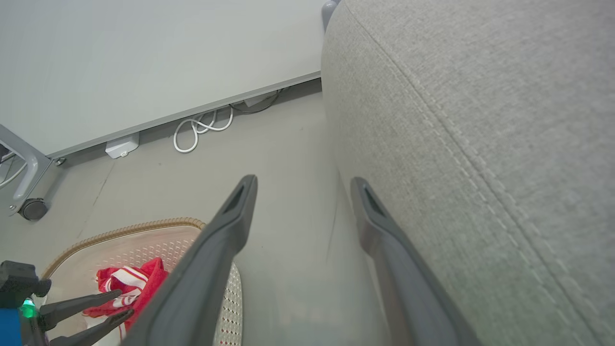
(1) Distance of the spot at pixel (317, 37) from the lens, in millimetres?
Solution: Around 588mm.
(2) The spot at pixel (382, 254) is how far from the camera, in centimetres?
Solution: Its depth is about 7.1cm.
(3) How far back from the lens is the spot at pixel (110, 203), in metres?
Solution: Somewhere near 0.618m.
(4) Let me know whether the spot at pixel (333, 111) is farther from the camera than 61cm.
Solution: no
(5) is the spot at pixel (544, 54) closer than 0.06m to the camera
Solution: no
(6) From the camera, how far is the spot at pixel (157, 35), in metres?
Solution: 0.520m.
